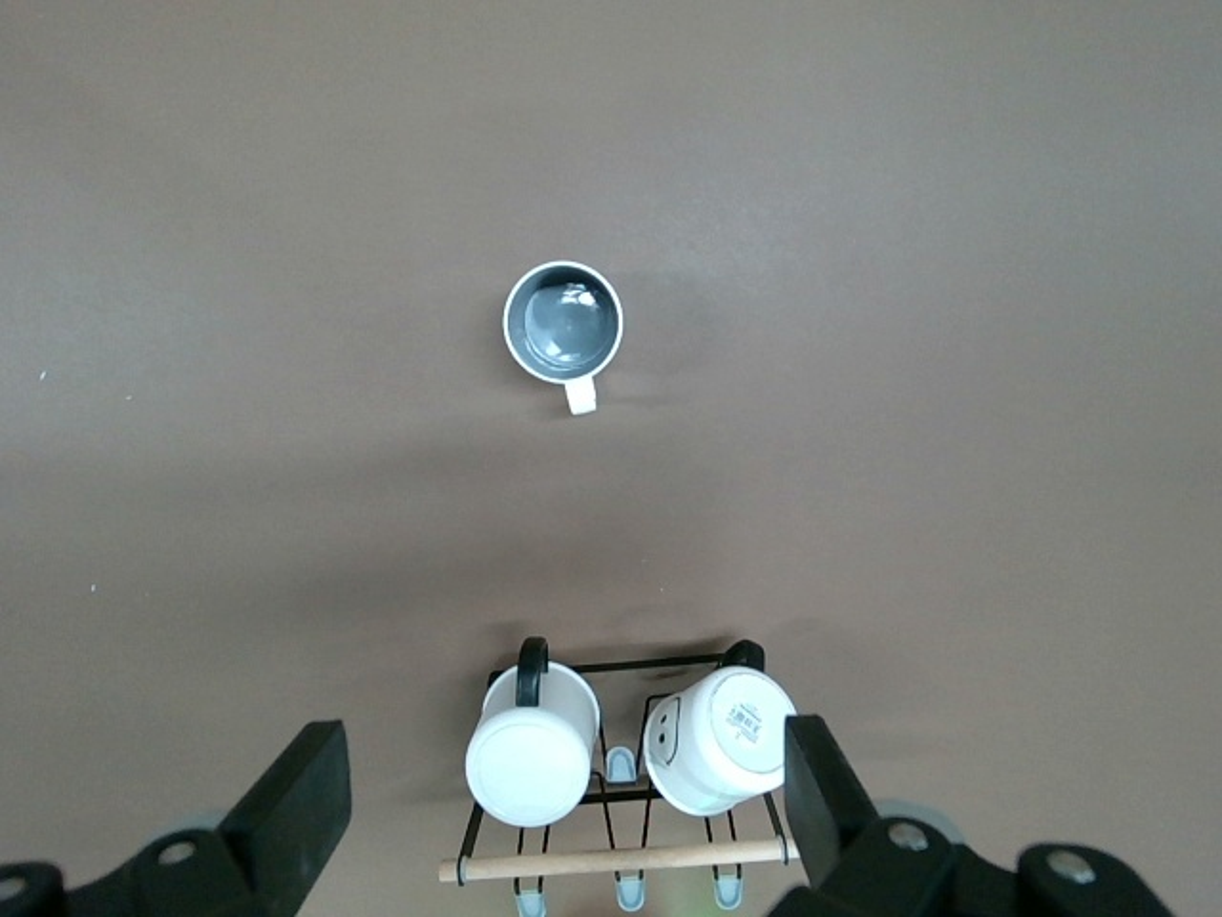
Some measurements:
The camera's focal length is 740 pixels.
How far does the cup at (531, 744) extend at its longest?

around 11.5cm

Looking at this photo, what's the depth of the cup at (531, 744)?

49.4cm.

I'd like to know the width of the cup at (531, 744).

Close to 7.8cm.

